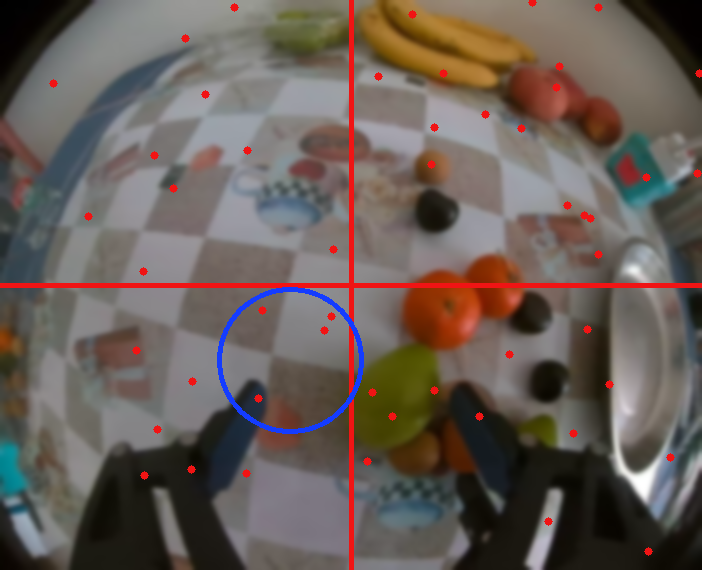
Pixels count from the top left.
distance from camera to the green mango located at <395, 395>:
10.8 centimetres
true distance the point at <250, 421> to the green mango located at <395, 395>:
5.9 centimetres
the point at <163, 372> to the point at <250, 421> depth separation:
5.0 centimetres
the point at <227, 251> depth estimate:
15.5 centimetres
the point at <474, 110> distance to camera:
19.2 centimetres
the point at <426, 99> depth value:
18.9 centimetres
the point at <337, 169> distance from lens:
17.0 centimetres
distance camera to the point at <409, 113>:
18.4 centimetres
